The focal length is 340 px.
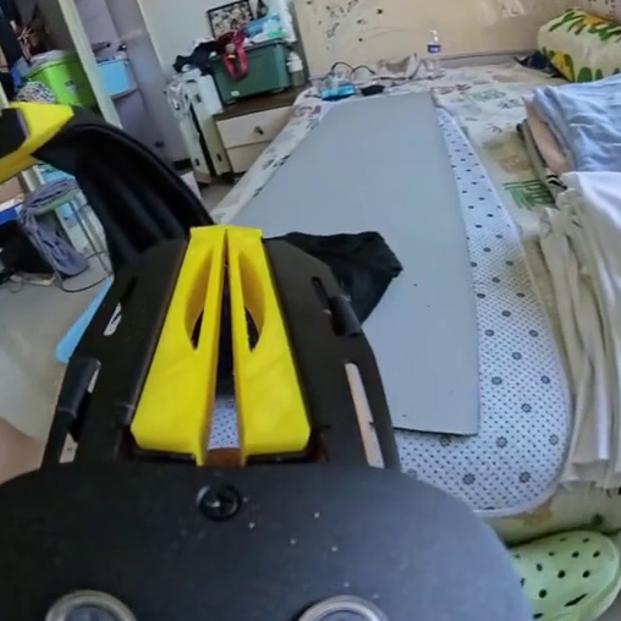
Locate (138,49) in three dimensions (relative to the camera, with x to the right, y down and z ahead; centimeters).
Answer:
(-157.9, -251.1, 239.2)

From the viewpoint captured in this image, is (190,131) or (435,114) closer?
(435,114)

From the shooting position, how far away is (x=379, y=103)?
5.550 feet

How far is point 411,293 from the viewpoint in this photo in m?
0.607

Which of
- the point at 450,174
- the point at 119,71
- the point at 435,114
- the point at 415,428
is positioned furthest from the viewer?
the point at 119,71

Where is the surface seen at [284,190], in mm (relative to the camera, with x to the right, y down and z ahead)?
(-76, -381, 1049)

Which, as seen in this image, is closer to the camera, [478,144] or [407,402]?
[407,402]

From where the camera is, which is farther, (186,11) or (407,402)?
(186,11)

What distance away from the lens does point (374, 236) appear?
0.665 metres

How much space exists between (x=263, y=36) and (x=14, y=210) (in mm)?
2369

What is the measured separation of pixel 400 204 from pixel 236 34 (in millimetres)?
2366

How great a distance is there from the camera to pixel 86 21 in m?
2.075

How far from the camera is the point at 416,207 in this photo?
0.814 metres

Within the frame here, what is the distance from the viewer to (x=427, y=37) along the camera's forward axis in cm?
213.5

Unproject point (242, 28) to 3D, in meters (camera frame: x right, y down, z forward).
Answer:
(-0.439, -2.231, 2.109)

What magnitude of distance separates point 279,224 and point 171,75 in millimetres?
2855

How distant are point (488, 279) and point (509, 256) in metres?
0.087

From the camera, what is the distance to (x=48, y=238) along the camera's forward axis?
1833mm

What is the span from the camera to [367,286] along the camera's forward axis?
0.584 metres

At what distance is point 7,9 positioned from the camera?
1282 mm

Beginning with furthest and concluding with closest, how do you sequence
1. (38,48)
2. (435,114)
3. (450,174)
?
1. (38,48)
2. (435,114)
3. (450,174)

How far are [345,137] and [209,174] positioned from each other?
5.792 feet

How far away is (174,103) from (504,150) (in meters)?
2.450
